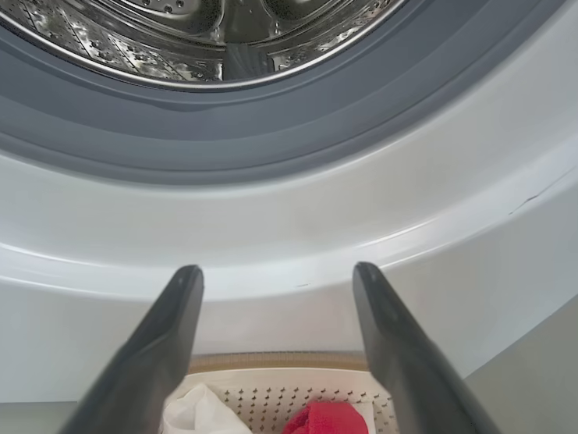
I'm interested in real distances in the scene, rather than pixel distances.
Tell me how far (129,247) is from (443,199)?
0.178 m

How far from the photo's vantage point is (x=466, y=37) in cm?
14.7

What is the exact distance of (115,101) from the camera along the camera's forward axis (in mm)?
187

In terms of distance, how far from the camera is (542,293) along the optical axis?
10.99 inches

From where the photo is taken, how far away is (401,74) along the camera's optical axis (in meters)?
0.159

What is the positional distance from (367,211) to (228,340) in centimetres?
15.0

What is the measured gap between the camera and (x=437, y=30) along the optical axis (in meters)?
0.155

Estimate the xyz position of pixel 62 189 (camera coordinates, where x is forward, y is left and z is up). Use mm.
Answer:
(178, 109, 13)

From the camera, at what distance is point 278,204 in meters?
0.205

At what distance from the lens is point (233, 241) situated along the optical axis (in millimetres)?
223

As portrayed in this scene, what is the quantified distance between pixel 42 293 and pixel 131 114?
4.63 inches

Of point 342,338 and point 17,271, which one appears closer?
point 17,271

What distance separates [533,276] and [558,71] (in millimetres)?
149

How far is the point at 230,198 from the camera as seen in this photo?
0.199 metres

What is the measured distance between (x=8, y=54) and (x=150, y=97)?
67 mm

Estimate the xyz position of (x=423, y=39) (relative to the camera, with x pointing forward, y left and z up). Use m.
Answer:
(0.159, -0.057, 0.074)

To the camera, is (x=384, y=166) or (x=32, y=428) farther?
(x=32, y=428)

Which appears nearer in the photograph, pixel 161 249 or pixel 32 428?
pixel 161 249

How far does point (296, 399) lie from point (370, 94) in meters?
0.270

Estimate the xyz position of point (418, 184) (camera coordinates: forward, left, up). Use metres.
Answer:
(0.203, -0.069, 0.017)

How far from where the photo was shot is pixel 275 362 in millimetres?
305
